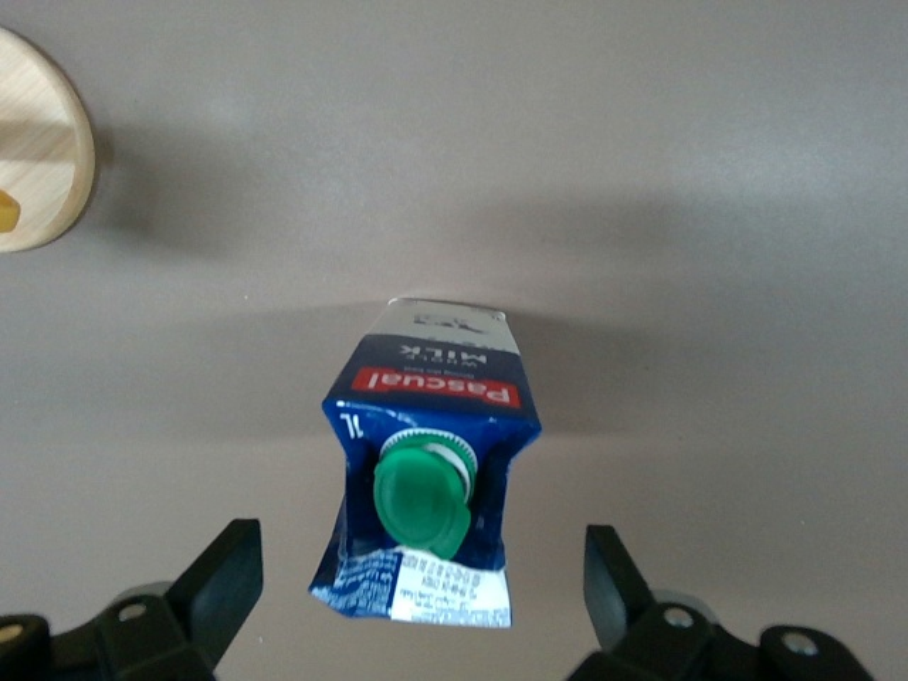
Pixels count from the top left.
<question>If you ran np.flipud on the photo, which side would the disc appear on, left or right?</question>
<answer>left</answer>
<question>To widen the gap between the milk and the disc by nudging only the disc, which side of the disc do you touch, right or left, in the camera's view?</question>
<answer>right</answer>
